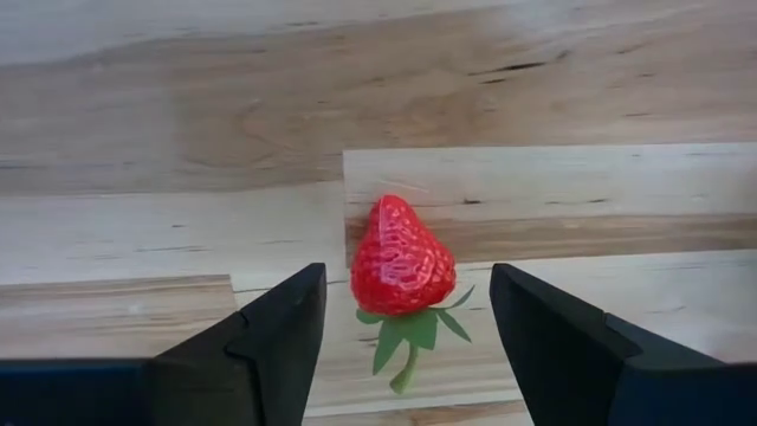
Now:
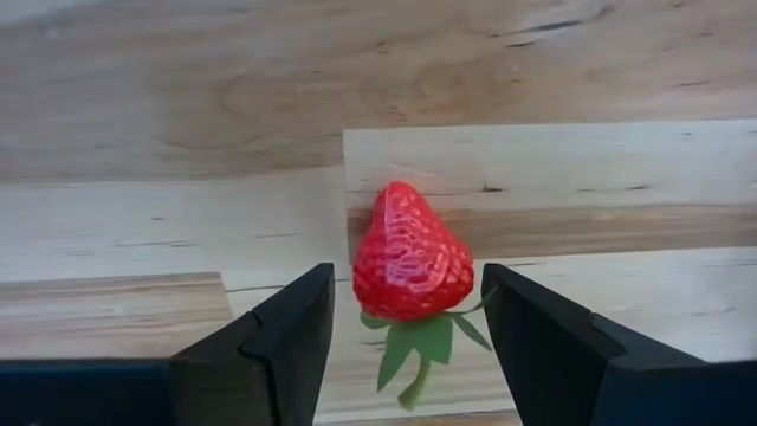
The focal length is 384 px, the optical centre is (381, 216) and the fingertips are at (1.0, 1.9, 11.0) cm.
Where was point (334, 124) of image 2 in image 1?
[335, 145]
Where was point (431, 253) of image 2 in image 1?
[419, 257]
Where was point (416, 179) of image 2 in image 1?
[407, 192]
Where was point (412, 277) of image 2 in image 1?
[403, 277]
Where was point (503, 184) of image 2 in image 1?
[481, 197]
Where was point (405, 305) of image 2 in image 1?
[396, 302]
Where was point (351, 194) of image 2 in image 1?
[351, 205]
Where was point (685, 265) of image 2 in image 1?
[640, 268]
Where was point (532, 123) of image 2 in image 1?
[507, 146]
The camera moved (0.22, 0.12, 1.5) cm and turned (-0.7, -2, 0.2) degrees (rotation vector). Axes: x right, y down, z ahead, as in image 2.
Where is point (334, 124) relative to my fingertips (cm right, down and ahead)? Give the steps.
In image 1: (335, 145)
Lens distortion: small, but the shift is too small to rely on once the turn is undone
Depth by eye: about 9.5 cm
Right of the camera = (x - centre x) * depth / focal length = (334 - 381) * 9.5 / 384 = -1.2 cm
Down from the camera = (y - centre y) * depth / focal length = (124 - 216) * 9.5 / 384 = -2.3 cm
Offset = (right, down, depth) - fingertips = (-1.2, -2.3, 9.5) - (1.0, 1.9, 11.0) = (-2.2, -4.2, -1.5) cm
Is that point where the fingertips would close? no
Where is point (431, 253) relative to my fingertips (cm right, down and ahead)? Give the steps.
In image 1: (419, 257)
Lens distortion: small
Corrected for the turn = (419, 257) rotated by (0.7, 2, -0.2) degrees = (433, 252)
Parallax in x = 433 - 431 = 2 px, too small to triangulate
Depth by eye: about 9.1 cm
Right of the camera = (x - centre x) * depth / focal length = (431 - 381) * 9.1 / 384 = 1.2 cm
Down from the camera = (y - centre y) * depth / focal length = (253 - 216) * 9.1 / 384 = 0.9 cm
Offset = (right, down, depth) - fingertips = (1.2, 0.9, 9.1) - (1.0, 1.9, 11.0) = (0.2, -1.0, -1.9) cm
Is that point where the fingertips would close? maybe
